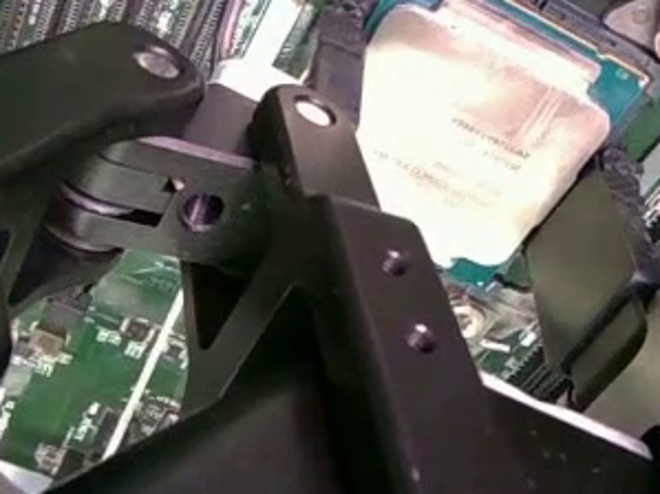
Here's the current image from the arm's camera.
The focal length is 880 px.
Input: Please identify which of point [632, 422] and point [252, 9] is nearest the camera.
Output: point [632, 422]
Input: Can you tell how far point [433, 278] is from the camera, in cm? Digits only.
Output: 8.5
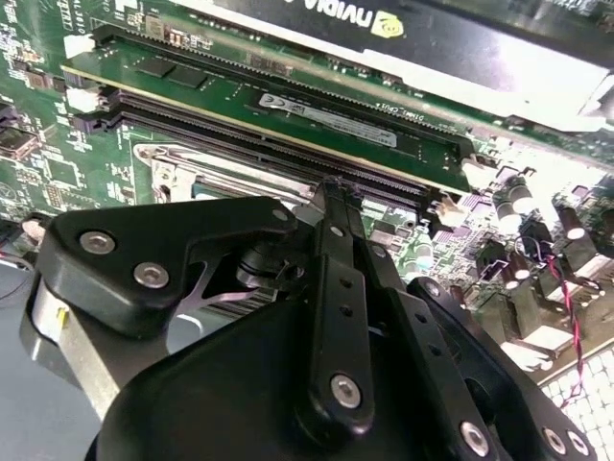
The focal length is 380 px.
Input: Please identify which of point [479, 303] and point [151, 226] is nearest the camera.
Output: point [151, 226]
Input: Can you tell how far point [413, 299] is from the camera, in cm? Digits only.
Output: 9.8
